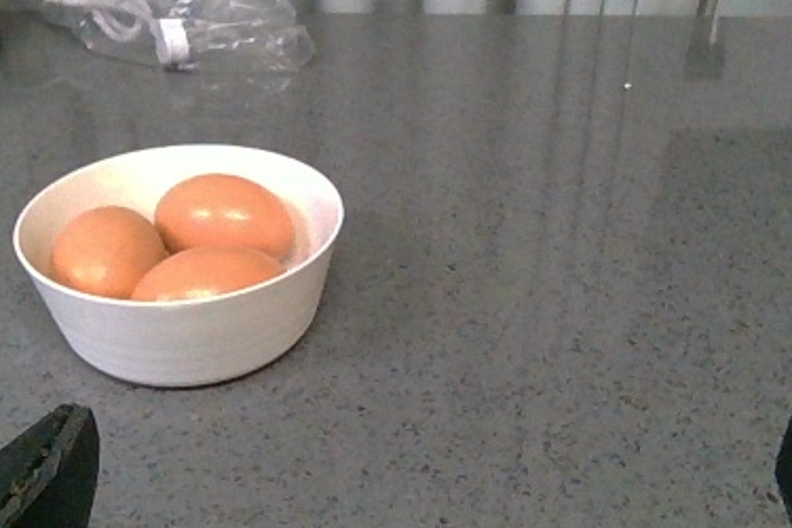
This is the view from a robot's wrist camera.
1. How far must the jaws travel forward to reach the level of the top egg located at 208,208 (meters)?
0.216
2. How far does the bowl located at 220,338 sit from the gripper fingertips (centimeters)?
18.1
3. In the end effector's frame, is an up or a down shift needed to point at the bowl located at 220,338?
down
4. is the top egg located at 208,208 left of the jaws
Yes.
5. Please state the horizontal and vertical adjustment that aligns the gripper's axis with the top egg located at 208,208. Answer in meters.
0.067 to the left and 0.083 down
